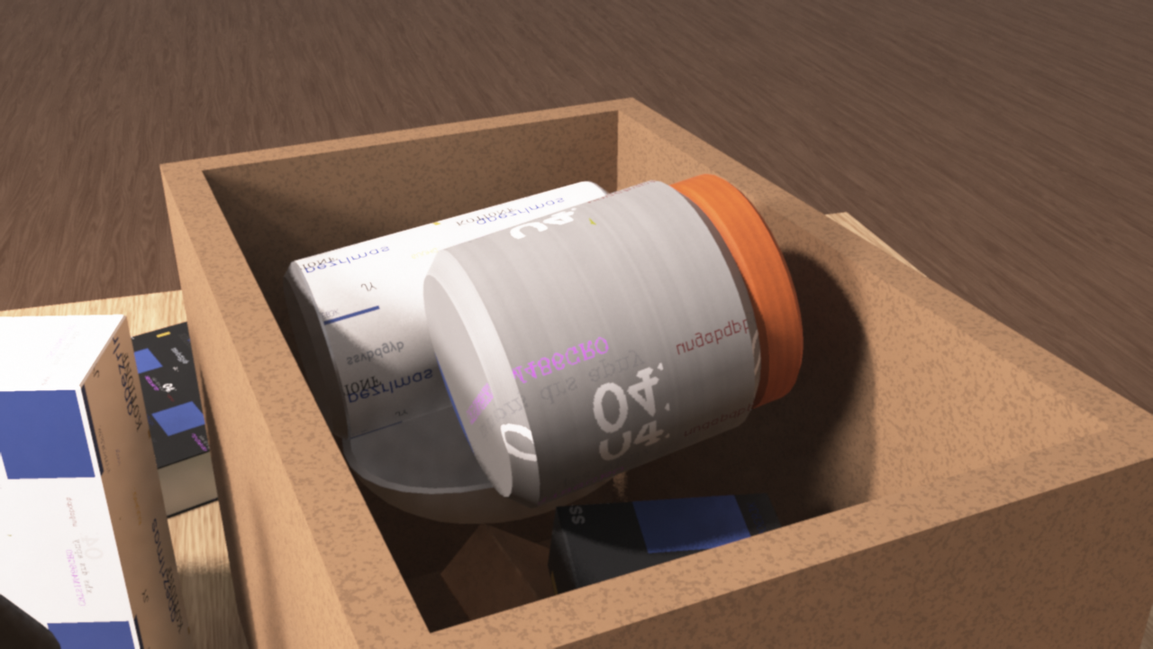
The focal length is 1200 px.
Input: Which is nearer in depth, the jar at column 612, row 333 or the spot at pixel column 748, row 88?
Output: The jar at column 612, row 333.
Input: Which is nearer in depth, the spot at pixel column 628, row 178 or the spot at pixel column 80, row 592?
Output: The spot at pixel column 80, row 592.
Input: Which is nearer in depth, the spot at pixel column 177, row 468 or the spot at pixel column 149, row 454?
Output: The spot at pixel column 149, row 454.
Input: Which is nearer in depth, the spot at pixel column 344, row 443 or the spot at pixel column 1152, row 160?
Output: The spot at pixel column 344, row 443.
Input: Please compute the straight-line distance between the jar at column 612, row 333 and the spot at pixel column 344, row 443.
Output: 15 centimetres.
Input: Roughly how far is the spot at pixel column 1152, row 160 from the spot at pixel column 628, row 178 in the actual scene?
Output: 276 centimetres.
